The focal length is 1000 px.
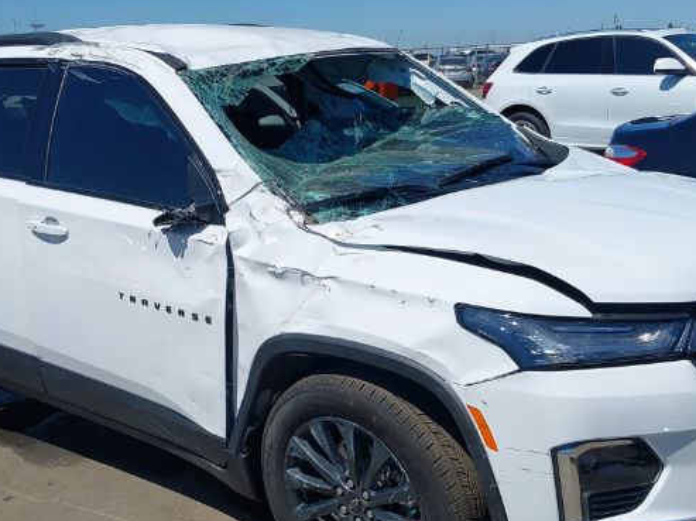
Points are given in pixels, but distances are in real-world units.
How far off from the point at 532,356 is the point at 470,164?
1323 mm

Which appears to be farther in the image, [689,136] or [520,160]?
[689,136]

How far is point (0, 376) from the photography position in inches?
171

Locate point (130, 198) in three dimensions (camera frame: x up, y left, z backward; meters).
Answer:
(0.22, 0.78, -3.63)

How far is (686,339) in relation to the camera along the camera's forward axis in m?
2.63

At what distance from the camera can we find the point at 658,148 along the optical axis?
6.52 meters

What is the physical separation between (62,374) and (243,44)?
1.49 meters

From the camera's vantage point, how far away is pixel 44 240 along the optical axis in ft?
12.8

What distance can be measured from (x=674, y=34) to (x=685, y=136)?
5.60 meters

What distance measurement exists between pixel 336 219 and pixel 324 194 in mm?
190

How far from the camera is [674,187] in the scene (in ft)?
11.6

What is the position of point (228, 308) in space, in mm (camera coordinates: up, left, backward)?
(-156, 391, -3274)

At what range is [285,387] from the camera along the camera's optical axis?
10.7 ft

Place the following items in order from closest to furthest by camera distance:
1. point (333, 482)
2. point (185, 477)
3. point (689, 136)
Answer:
point (333, 482), point (185, 477), point (689, 136)

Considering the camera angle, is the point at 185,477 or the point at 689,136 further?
the point at 689,136

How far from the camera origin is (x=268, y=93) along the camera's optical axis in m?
3.82

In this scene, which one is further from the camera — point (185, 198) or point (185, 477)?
point (185, 477)

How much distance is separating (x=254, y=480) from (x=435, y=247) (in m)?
1.10

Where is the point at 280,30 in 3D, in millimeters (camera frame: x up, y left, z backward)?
(1012, 298, -4432)

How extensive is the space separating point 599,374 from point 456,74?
27.9 m

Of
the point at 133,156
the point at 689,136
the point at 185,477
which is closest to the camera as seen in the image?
the point at 133,156

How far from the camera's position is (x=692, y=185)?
3.59m

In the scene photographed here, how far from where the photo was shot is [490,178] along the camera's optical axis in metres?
3.67
